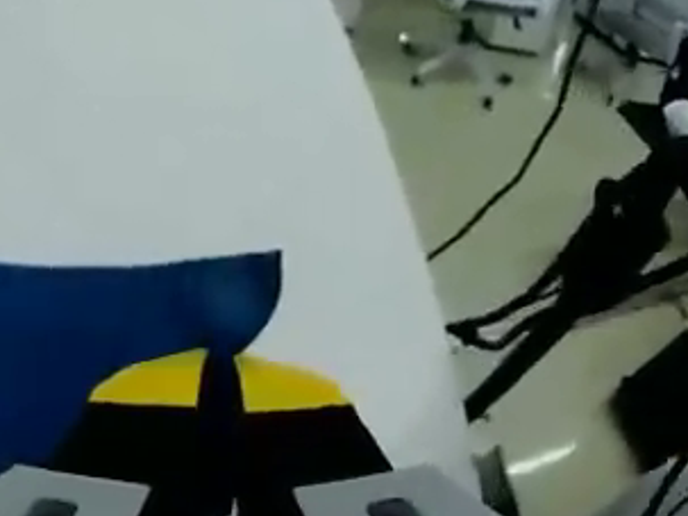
Please report the distance between the lens and point (x=291, y=128). 35.8 centimeters, roughly.
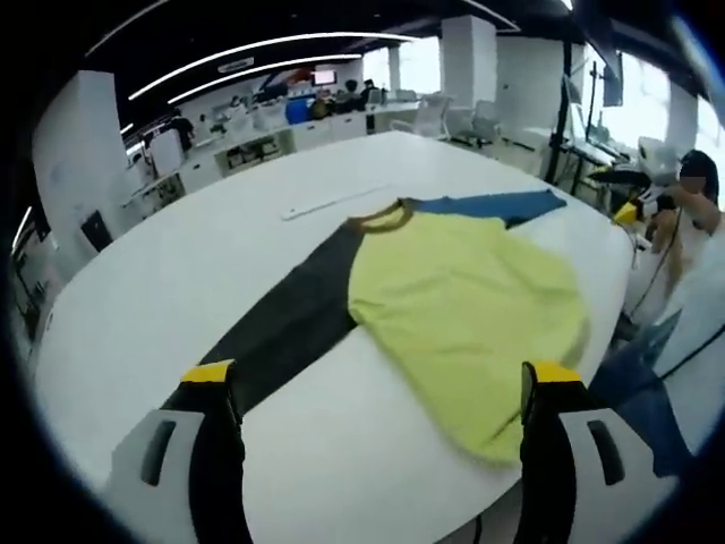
Please report the distance between the lens and the white bench @ (x=170, y=285). 35.5 centimeters, roughly.
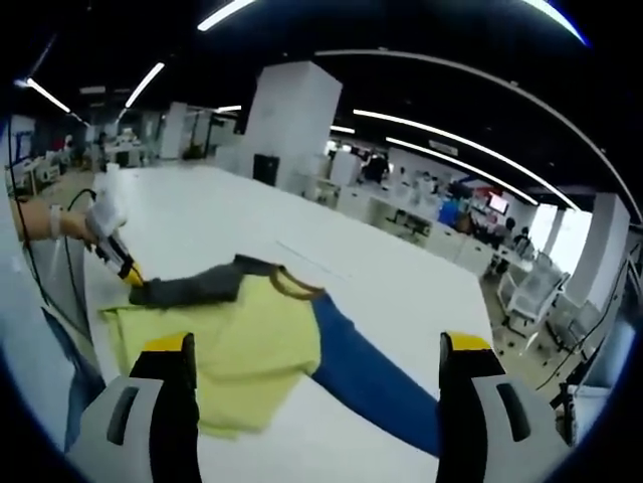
Please report the distance between the lens and point (x=357, y=158). 249.3 centimeters, roughly.
